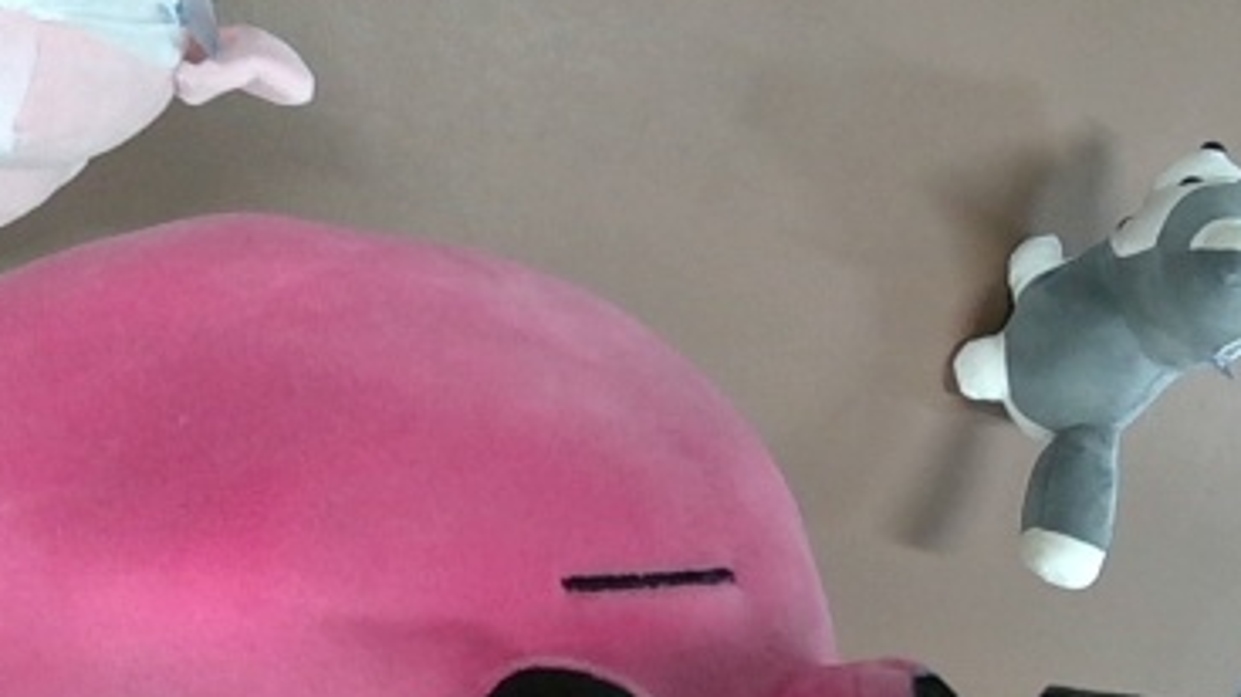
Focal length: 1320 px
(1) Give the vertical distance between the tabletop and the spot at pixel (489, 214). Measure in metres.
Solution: 0.000 m.
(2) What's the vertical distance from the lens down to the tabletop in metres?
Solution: 0.550 m.
